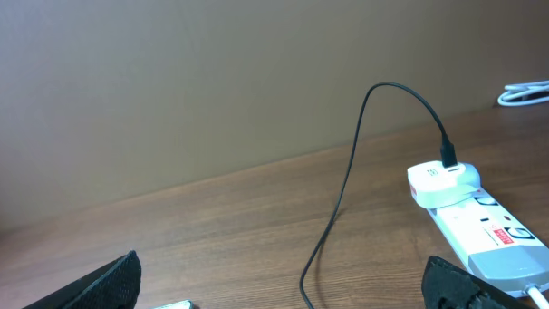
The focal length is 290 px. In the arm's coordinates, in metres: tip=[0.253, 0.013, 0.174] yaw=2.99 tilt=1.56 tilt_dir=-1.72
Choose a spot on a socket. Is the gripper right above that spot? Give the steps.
Socket: pixel (488, 229)
Going straight down, the gripper lands: below the picture
Error right in the picture: about 0.157 m
Error up in the picture: about 0.155 m
Picture right, in the arm's axes = (cos(yaw), sin(yaw)) = (cos(2.99), sin(2.99)) = (-0.989, 0.151)
Picture up, in the arm's axes = (-sin(yaw), cos(yaw)) = (-0.151, -0.989)
Move = error right * picture right + error up * picture up = 0.157 * (-0.989, 0.151) + 0.155 * (-0.151, -0.989) = (-0.179, -0.130) m
Target = tip + move = (0.253, 0.013) + (-0.179, -0.130) = (0.074, -0.117) m
Distance to move = sqrt((-0.179)^2 + (-0.130)^2) = 0.221 m
Lined up (within 0.02 m)? 0.221 >= 0.02, so no
